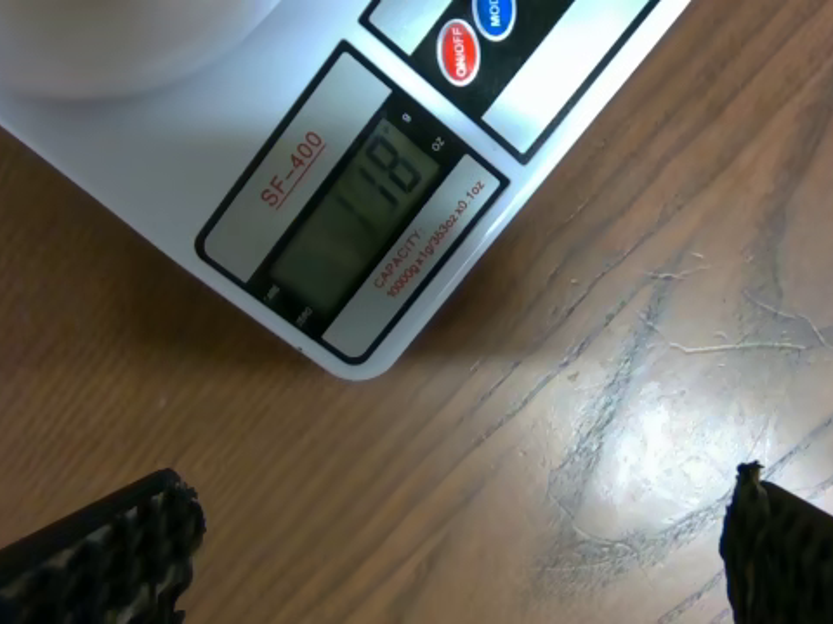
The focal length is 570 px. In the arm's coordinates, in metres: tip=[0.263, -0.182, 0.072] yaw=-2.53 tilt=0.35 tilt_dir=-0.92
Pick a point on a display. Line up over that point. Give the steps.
Display: at (349, 207)
Spot straight below the gripper: (466, 390)
Error right in the picture ≈ -0.032 m
Error up in the picture ≈ 0.055 m
Picture right, in the arm's axes = (cos(yaw), sin(yaw)) = (cos(-2.53), sin(-2.53)) = (-0.819, -0.574)
Picture up, in the arm's axes = (-sin(yaw), cos(yaw)) = (0.574, -0.819)
Move = error right × picture right + error up × picture up = -0.032 × (-0.819, -0.574) + 0.055 × (0.574, -0.819) = (0.058, -0.027) m
New position = tip + move = (0.263, -0.182) + (0.058, -0.027) = (0.321, -0.209) m
Distance to move = √(0.058² + (-0.027)²) = 0.064 m
Lined up before the move (within 0.02 m)? 0.064 ≥ 0.02, so no
